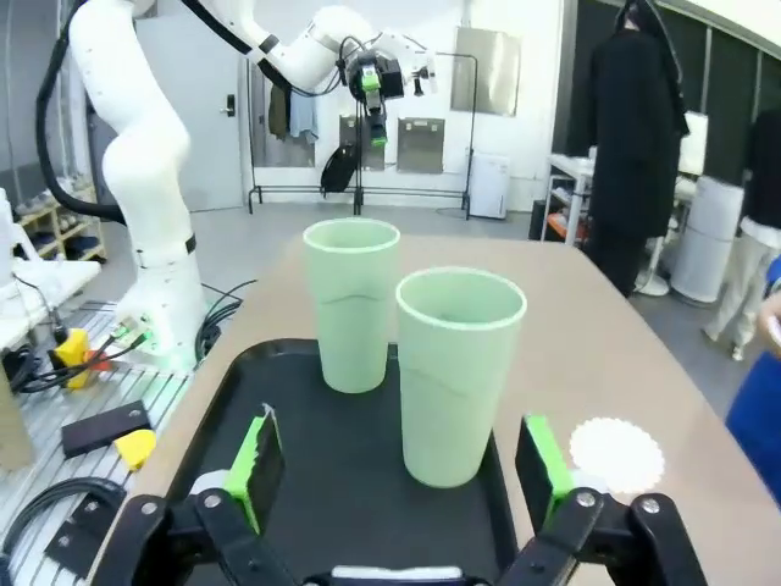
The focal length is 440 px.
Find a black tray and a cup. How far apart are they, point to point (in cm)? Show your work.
Black tray: pixel (350, 507), depth ≈ 31.0 cm
Cup: pixel (437, 332), depth ≈ 25.5 cm
Gap in the image plane ≈ 14.9 cm
Depth gap = 31.0 − 25.5 = 5.5 cm
Straight-line distance = √(gap in the image plane² + depth gap²) = √(14.9² + 5.5²) = 15.9 cm
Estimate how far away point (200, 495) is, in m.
0.093
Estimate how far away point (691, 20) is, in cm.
297.3
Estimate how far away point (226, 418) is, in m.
0.391
